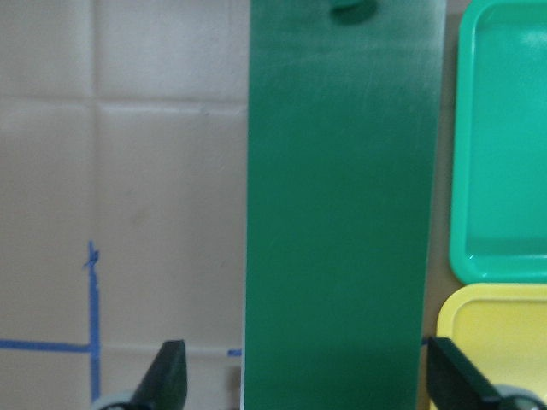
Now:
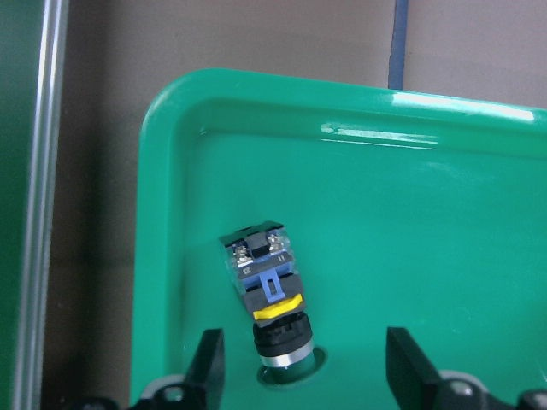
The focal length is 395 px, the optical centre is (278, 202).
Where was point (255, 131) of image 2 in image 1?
[510, 25]
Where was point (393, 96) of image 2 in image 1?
out of view
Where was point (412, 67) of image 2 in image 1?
out of view
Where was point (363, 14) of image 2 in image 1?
out of view
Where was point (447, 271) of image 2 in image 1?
out of view
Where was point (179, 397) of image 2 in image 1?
on the gripper
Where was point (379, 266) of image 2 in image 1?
out of view
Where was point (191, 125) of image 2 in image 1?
[478, 23]
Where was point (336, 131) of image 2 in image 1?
out of view
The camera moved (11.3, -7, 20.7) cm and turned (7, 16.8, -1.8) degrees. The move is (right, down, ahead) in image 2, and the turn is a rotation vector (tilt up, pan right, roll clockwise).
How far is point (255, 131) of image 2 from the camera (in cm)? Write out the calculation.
Same point in image 1: (510, 25)
Lens distortion: small
Without the rotation = (510, 25) rotated by (-7, -16.8, 1.8) degrees = (371, 101)
Disparity in x = 371 − 255 = 116 px
Pixels from centre = 371 − 278 = 93 px
Depth = (focal length × move right − pixels from centre × move ahead) / disparity = (395 × 11.3 − 93 × 20.7) / 116 = (4463.5 − 1925.1) / 116 = 2538.4 / 116 = 21.9 cm
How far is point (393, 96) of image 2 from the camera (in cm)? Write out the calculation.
Same point in image 1: out of view, so can't triangulate
Depth by eye ≈ 20.3 cm
